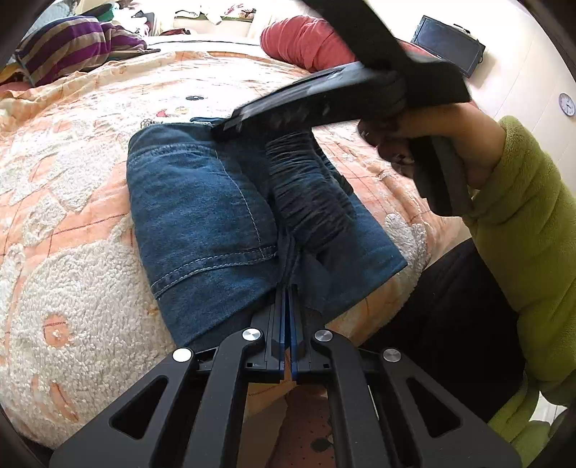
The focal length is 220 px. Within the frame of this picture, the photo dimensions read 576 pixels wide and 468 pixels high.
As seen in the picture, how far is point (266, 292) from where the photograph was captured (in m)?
0.106

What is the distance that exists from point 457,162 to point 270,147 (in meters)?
0.131

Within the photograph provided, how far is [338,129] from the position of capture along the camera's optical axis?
0.350 meters

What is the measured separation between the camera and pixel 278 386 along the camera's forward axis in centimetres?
12.3

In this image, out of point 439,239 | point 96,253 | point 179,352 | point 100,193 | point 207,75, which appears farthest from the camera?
point 207,75

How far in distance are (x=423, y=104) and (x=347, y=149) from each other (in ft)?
0.753

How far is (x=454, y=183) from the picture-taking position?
12.3 centimetres

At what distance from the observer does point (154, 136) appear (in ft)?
0.441

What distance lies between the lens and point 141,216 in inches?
4.17

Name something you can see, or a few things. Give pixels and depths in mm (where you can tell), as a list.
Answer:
- pants [202,212]: 112 mm
- striped blanket [79,43]
- red pillow [306,43]
- bedspread [65,288]

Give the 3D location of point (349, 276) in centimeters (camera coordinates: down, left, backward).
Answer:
(2.6, -4.2, -14.2)

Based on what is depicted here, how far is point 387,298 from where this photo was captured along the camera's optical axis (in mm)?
186

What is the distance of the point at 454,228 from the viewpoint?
11.83 inches

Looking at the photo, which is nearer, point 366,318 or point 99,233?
point 99,233

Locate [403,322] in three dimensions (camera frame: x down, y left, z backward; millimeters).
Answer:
(98, -134, -214)

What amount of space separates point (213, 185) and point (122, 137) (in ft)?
0.632

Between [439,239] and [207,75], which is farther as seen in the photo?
[207,75]
